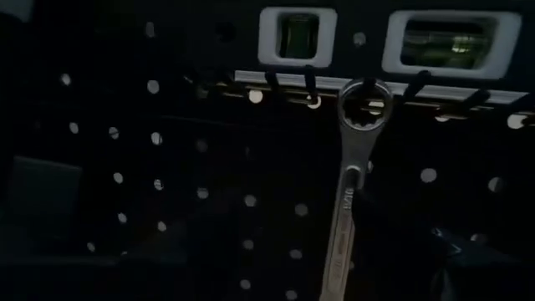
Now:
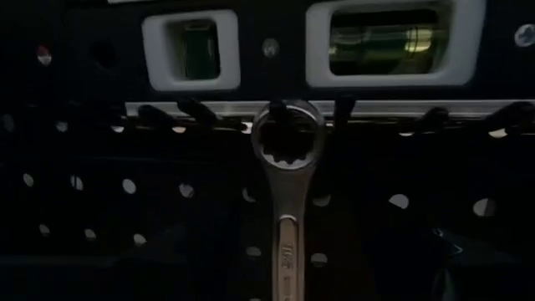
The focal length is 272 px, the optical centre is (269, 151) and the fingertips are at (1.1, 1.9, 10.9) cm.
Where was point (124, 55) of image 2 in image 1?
[242, 34]
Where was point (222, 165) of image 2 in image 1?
[287, 134]
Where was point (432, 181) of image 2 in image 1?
[458, 159]
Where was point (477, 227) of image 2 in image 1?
[487, 205]
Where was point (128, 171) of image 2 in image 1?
[202, 133]
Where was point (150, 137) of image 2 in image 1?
[230, 105]
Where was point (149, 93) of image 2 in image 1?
[256, 64]
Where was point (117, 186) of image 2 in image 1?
[191, 145]
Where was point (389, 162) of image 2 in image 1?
[427, 141]
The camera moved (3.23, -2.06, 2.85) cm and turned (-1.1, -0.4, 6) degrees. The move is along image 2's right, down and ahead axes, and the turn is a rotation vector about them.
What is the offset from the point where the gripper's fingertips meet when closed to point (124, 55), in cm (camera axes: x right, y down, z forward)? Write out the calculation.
In image 1: (242, 34)
Lens distortion: small
With the camera's turn undone = (242, 34) rotated by (1.1, 0.4, -6) degrees = (231, 31)
Parallax in x = 231 − 124 = 107 px
Pixels from centre = 231 − 269 = -38 px
Depth = (focal length × move right − pixels from centre × move ahead) / parallax = (272 × 3.23 − (-38) × 2.85) / 107 = (878.56 − (-108.3)) / 107 = 986.86 / 107 = 9.2 cm
Right of the camera = (x − centre x) × depth / focal length = (124 − 269) × 9.2 / 272 = -4.9 cm
Down from the camera = (y − centre y) × depth / focal length = (55 − 151) × 9.2 / 272 = -3.2 cm
Offset = (right, down, depth) − fingertips = (-4.9, -3.2, 9.2) − (1.1, 1.9, 10.9) = (-6.0, -5.1, -1.7) cm
Between the fingers? no
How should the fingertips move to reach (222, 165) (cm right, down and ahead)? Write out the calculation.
In image 1: (287, 134)
Lens distortion: small
With the camera's turn undone = (287, 134) rotated by (1.1, 0.4, -6) degrees = (287, 127)
Parallax in x = 287 − 222 = 65 px
Pixels from centre = 287 − 269 = 18 px
Depth = (focal length × move right − pixels from centre × move ahead) / parallax = (272 × 3.23 − 18 × 2.85) / 65 = (878.56 − 51.3) / 65 = 827.26 / 65 = 12.7 cm
Right of the camera = (x − centre x) × depth / focal length = (222 − 269) × 12.7 / 272 = -2.2 cm
Down from the camera = (y − centre y) × depth / focal length = (165 − 151) × 12.7 / 272 = 0.7 cm
Offset = (right, down, depth) − fingertips = (-2.2, 0.7, 12.7) − (1.1, 1.9, 10.9) = (-3.3, -1.2, 1.8) cm
Between the fingers? no
